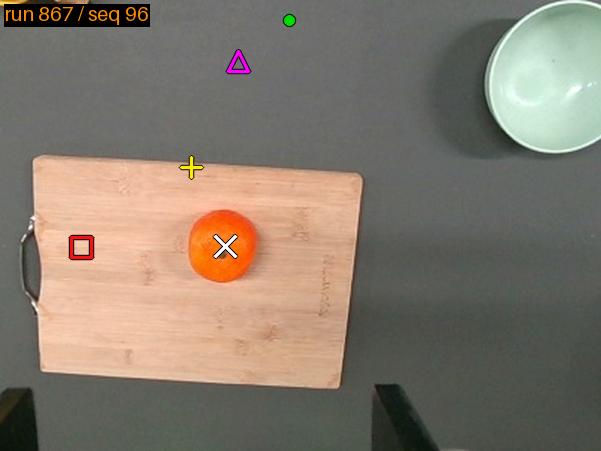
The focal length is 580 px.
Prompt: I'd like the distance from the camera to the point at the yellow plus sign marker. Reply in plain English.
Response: The scene depth at the point at the yellow plus sign marker is 56.8 cm.

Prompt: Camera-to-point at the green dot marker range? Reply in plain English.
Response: Measured from the camera, the point at the green dot marker is 55.0 cm away.

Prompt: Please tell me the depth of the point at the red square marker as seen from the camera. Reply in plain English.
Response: In camera coordinates, the point at the red square marker has a depth of 57.9 cm.

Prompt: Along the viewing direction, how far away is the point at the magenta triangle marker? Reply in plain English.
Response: The point at the magenta triangle marker is at a depth of 55.6 cm.

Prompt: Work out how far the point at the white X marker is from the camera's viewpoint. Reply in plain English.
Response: The distance between the lens and the point at the white X marker is 53.2 cm.

